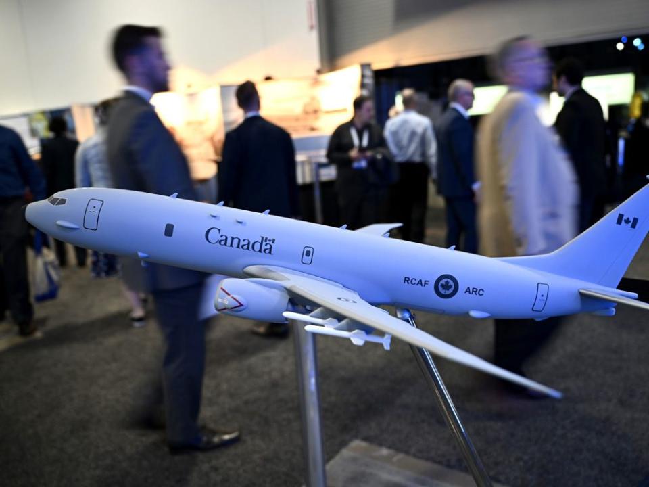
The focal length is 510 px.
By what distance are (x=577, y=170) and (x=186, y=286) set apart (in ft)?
7.20

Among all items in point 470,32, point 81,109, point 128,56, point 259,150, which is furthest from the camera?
point 81,109

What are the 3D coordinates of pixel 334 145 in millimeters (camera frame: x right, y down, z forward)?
(94, -886, 4551)

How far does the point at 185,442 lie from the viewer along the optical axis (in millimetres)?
2441

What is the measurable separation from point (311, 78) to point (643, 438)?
5911mm

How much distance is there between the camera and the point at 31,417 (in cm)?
296

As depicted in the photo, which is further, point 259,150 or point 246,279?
point 259,150

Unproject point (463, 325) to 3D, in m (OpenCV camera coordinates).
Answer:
(1.07, 0.63, 3.89)

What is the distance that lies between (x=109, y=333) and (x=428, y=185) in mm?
3290

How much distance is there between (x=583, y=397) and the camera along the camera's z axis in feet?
9.25

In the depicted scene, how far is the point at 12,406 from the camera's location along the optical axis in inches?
122

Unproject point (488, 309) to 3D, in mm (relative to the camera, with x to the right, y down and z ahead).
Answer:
(402, 161, 1238)

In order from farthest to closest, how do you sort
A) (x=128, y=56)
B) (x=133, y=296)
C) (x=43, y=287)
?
(x=133, y=296)
(x=43, y=287)
(x=128, y=56)

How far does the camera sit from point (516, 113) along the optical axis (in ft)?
6.60

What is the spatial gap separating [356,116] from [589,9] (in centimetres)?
323

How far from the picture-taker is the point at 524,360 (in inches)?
104

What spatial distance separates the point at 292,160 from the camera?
10.0 ft

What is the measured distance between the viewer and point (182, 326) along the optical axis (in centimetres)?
214

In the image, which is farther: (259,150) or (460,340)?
(460,340)

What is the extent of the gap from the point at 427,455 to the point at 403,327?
1746 millimetres

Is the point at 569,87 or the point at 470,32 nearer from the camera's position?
the point at 569,87

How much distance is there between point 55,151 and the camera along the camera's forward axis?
3.11 metres

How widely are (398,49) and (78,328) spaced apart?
17.8ft
